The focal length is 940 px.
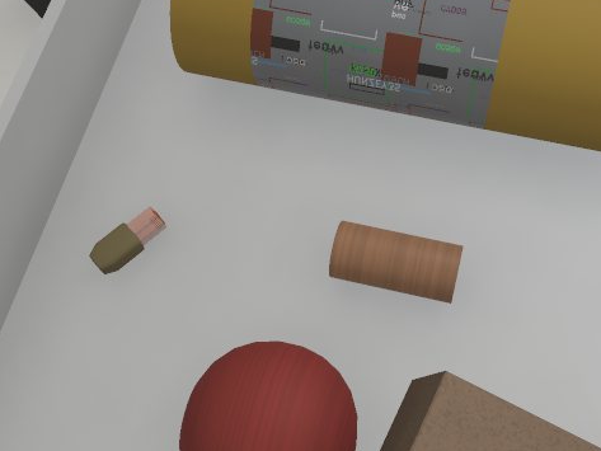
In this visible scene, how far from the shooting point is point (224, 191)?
48.1 cm

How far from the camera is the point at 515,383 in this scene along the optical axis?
0.43 meters

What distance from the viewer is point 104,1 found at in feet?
1.61

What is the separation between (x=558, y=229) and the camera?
459mm

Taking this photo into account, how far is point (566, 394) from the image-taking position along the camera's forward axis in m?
0.42

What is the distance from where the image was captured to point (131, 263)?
1.533 ft

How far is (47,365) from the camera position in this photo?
1.469 ft

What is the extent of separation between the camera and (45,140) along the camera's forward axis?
18.09 inches

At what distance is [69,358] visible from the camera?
0.45 m
